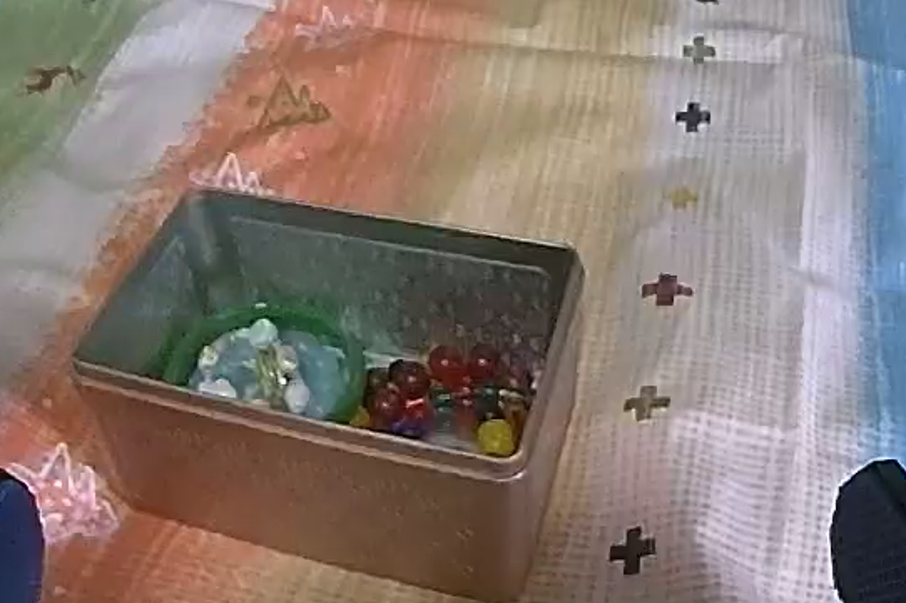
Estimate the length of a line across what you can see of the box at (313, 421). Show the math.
Actual size ≈ 11.3 cm
Edges: (281, 549), (365, 216)
Size in pixels = √((365 - 281)² + (549 - 216)²) = 343 px
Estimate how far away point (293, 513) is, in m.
0.296
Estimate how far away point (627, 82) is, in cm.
49.3
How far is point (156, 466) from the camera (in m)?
0.305
